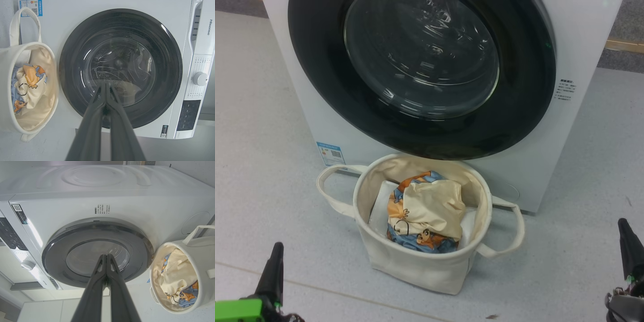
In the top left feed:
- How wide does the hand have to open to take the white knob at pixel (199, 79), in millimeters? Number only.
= 53
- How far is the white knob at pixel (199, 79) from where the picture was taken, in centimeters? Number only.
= 46.9
